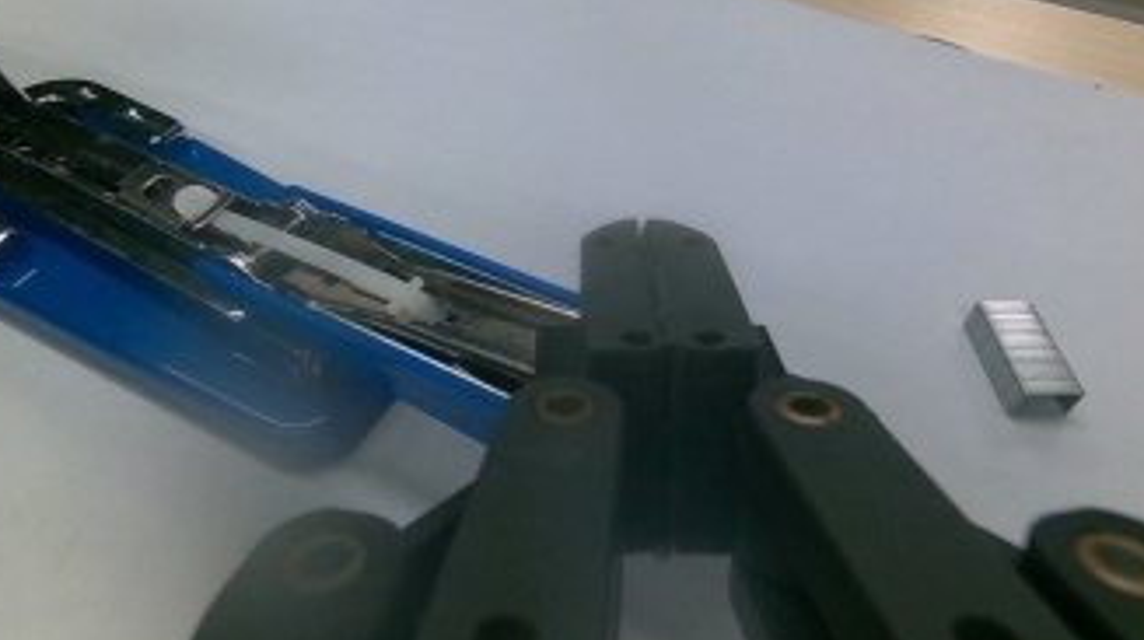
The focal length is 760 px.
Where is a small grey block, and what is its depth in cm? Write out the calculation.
Position in the image: (1026, 368)
Opposite edges: (988, 302), (1052, 414)
Size in the image = sqrt((1052 - 988)^2 + (414 - 302)^2) = 129 px
Real size ≈ 2.6 cm
Depth = focal length * real size / size in the image = 760 * 2.6 / 129 = 15.3 cm
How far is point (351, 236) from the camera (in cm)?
13.8
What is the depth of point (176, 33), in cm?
24.3
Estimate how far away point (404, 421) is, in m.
0.148
